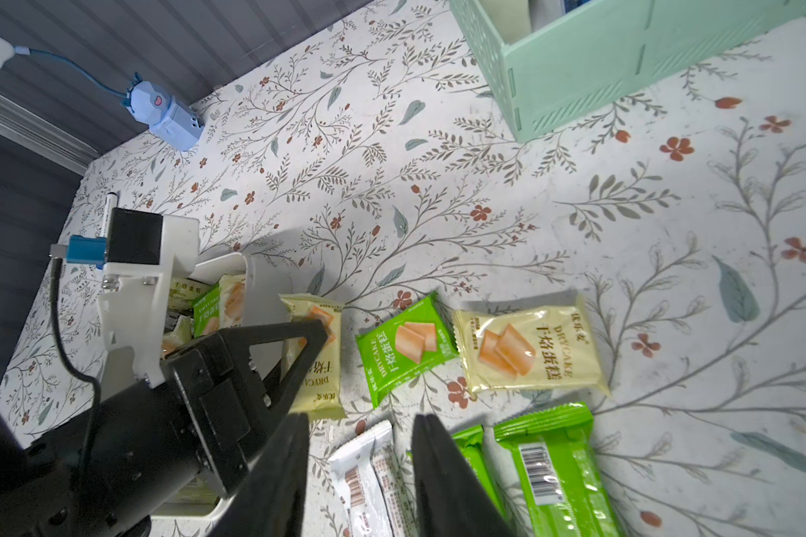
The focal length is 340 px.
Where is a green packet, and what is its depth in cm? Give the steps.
Position in the image: (410, 343)
Endpoints: (365, 373), (445, 326)
Apparent span = sqrt((445 - 365)**2 + (373 - 326)**2) = 93 px
Actual span ~ 6.9 cm
Distance from the camera = focal length * actual span / apparent span = 340 * 6.9 / 93 = 25.2 cm
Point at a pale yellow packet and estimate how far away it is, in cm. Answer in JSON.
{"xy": [528, 349], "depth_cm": 21.4}
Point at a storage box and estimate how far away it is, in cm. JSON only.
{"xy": [694, 3], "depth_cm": 20.7}
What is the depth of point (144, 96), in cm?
49.9
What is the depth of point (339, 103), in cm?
42.3
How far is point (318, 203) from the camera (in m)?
0.373
